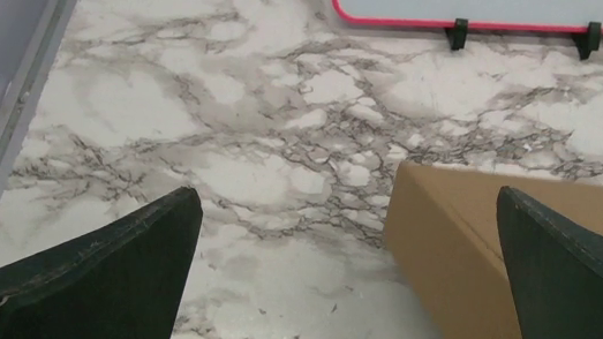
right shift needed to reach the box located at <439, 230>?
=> yes
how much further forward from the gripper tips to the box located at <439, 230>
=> 63 mm
